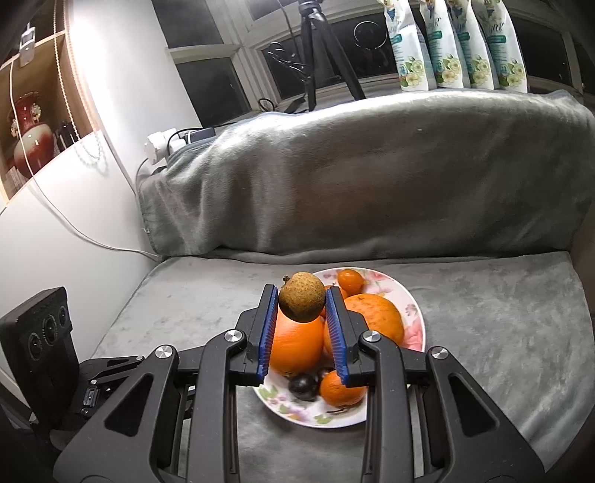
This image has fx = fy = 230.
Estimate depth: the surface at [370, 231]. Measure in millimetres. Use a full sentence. The surface at [370, 231] lies at roughly 281 mm from the camera.
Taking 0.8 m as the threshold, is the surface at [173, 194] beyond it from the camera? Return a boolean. False
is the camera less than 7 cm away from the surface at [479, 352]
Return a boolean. False
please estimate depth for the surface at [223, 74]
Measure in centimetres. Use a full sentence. The estimated depth of the surface at [223, 74] from the camera is 78.1 cm.
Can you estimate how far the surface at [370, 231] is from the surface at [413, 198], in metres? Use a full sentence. Going straight from the surface at [413, 198] to the surface at [370, 231] covers 0.073 m.
